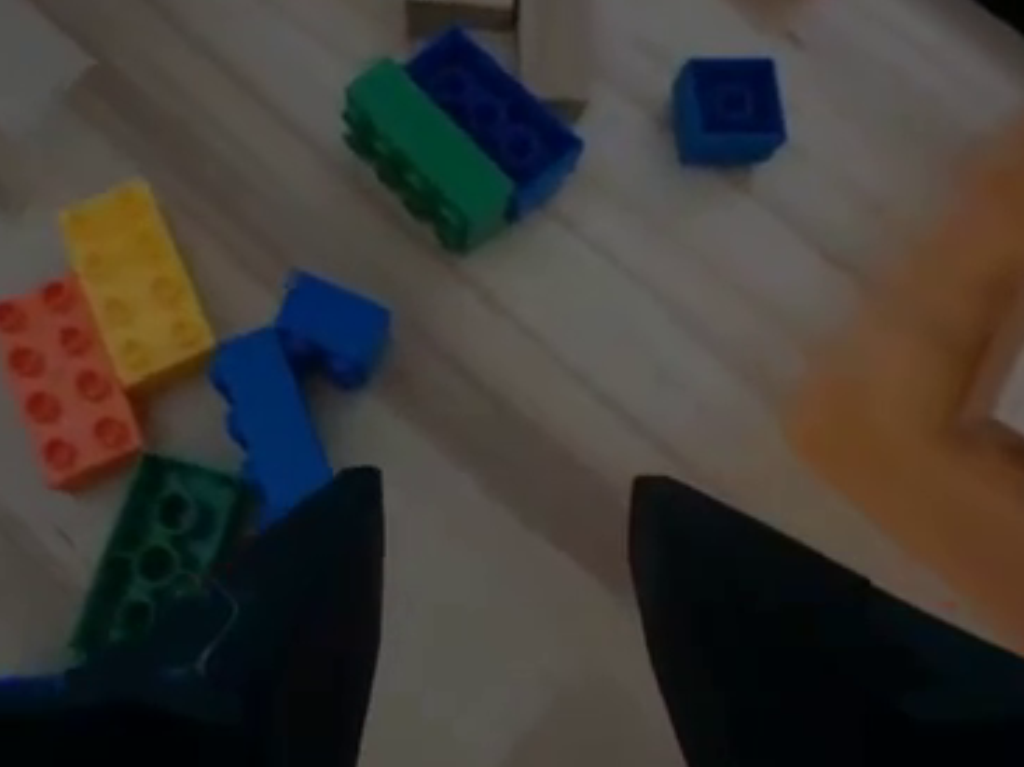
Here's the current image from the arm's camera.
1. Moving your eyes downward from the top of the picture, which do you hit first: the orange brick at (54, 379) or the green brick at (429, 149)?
the green brick
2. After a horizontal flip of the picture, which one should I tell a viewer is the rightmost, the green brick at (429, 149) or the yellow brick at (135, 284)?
the yellow brick
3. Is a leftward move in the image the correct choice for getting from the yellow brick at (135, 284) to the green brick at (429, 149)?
no
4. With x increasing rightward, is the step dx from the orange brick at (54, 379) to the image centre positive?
yes
